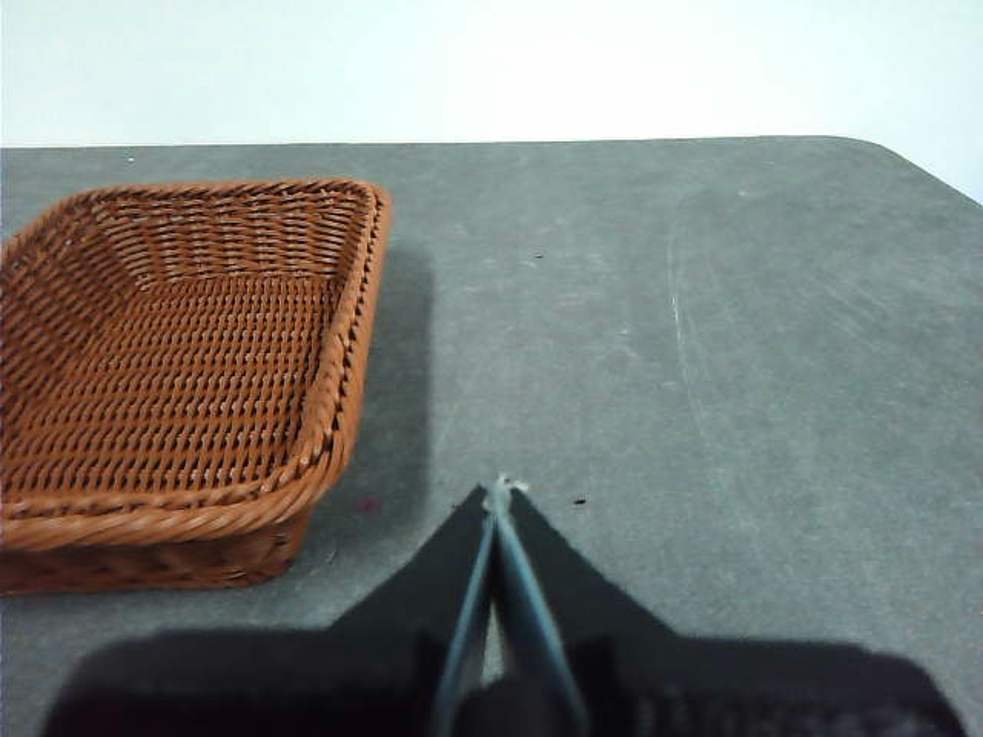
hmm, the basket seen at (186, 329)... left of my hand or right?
left

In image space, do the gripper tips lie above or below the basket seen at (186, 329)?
below

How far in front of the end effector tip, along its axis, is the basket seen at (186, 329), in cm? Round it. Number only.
25

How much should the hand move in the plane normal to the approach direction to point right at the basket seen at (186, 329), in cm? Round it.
left: 18, then down: 5

